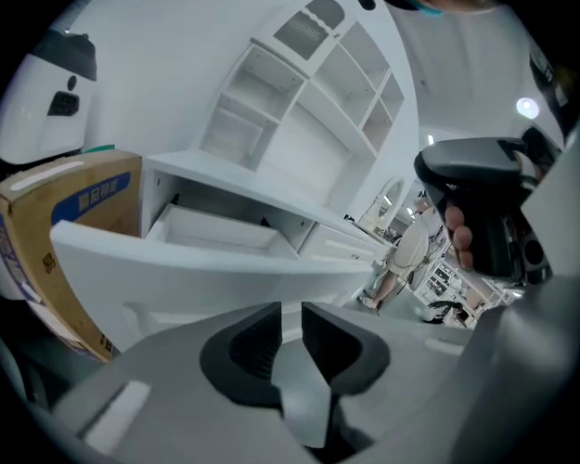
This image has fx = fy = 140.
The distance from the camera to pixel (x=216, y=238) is 36.6 centimeters.
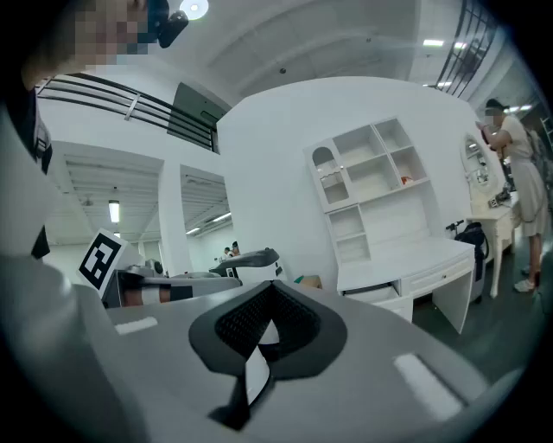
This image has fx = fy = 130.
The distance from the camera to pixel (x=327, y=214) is 106.9 centimeters.
